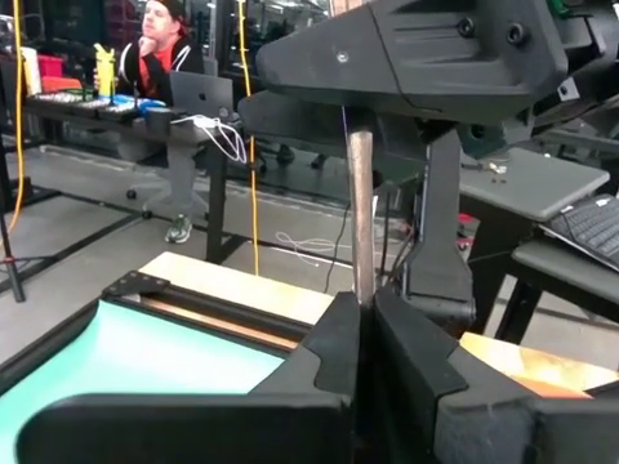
**Question:** closer to camera: the spot at pixel (210, 277) or the spot at pixel (219, 123)?
A) the spot at pixel (210, 277)
B) the spot at pixel (219, 123)
**Answer:** A

**Question:** closer to camera: the spot at pixel (36, 297) or the spot at pixel (23, 246)?
A) the spot at pixel (23, 246)
B) the spot at pixel (36, 297)
**Answer:** B

**Question:** closer to camera: the spot at pixel (26, 217) or the spot at pixel (615, 123)?
A) the spot at pixel (26, 217)
B) the spot at pixel (615, 123)
**Answer:** B

**Question:** depth from camera for the spot at pixel (580, 195)
A) 221 cm
B) 54 cm
C) 87 cm
D) 139 cm
**Answer:** C

